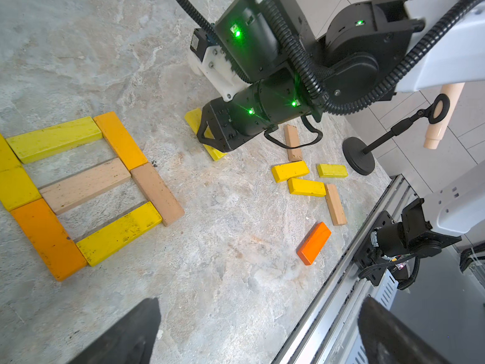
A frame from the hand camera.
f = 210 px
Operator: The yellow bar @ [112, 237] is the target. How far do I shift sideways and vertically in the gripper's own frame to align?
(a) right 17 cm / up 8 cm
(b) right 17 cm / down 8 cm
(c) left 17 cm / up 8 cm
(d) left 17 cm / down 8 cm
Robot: (d)
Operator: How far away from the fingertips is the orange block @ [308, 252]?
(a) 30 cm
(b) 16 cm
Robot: (a)
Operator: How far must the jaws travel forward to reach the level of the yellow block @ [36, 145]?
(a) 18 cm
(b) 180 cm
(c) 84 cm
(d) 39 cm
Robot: (a)
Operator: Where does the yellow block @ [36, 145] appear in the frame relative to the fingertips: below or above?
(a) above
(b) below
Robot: (a)
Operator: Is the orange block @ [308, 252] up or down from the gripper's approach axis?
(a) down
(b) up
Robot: (a)
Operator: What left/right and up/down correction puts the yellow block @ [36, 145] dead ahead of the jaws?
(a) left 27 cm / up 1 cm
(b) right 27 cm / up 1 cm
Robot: (a)
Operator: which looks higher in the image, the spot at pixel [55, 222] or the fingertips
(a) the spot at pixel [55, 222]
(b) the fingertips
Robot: (a)
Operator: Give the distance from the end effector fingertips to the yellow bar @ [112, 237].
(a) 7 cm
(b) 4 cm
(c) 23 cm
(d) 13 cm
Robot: (c)
